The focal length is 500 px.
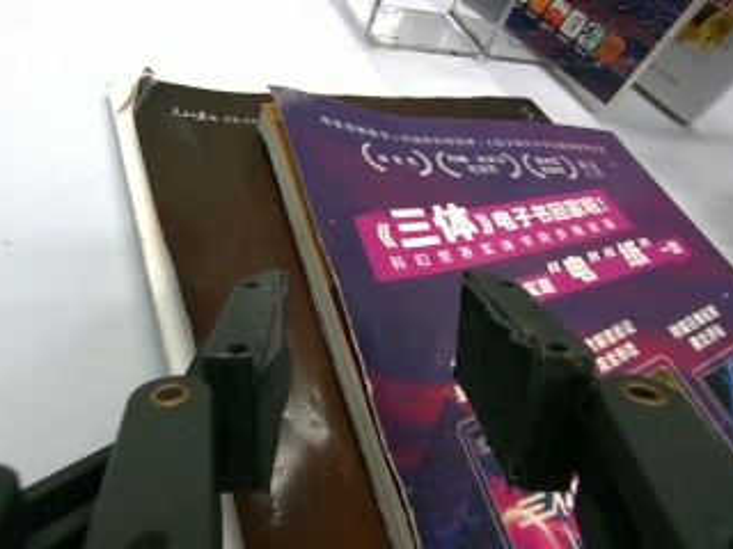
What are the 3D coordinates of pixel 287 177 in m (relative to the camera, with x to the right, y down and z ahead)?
(-0.025, -0.031, 0.158)

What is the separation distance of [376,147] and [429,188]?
0.025 metres

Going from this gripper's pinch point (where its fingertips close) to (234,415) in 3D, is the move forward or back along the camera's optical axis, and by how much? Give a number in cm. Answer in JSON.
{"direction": "back", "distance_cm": 4.4}

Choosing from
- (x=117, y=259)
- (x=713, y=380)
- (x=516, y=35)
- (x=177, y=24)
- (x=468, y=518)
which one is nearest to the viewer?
(x=468, y=518)

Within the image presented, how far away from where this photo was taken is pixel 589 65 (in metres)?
0.292

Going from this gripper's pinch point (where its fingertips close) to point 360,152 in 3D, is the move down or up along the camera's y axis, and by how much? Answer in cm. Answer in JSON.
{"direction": "up", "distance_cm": 5.1}

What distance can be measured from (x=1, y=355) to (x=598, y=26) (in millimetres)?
313

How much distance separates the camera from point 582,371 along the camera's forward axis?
0.229 ft

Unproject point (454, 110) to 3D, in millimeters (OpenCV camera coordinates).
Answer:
(41, -77, 238)

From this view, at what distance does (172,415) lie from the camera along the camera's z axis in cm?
6.2

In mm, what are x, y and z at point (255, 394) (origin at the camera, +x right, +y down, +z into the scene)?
(-16, 17, 70)

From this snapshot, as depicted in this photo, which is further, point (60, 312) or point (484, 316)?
point (60, 312)

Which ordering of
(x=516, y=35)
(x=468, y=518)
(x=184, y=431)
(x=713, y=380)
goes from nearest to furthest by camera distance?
(x=184, y=431) < (x=468, y=518) < (x=713, y=380) < (x=516, y=35)

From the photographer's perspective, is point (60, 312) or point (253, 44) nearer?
point (60, 312)

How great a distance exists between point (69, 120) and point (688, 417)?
18.3cm

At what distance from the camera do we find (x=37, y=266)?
125 mm

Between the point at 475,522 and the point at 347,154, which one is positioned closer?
the point at 475,522

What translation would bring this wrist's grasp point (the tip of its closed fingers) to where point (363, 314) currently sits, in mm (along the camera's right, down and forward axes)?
(-3, 3, 17)

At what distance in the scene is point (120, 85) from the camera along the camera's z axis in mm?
174

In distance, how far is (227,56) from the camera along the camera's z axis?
214 millimetres

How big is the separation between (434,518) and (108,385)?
8.0 centimetres

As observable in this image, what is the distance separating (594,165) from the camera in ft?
0.763

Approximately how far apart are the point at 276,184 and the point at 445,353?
8.1cm

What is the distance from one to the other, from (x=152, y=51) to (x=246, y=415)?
184mm

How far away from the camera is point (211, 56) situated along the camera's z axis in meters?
0.210

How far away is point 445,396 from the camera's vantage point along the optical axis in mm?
127

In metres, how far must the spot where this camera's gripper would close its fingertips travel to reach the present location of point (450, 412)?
0.034
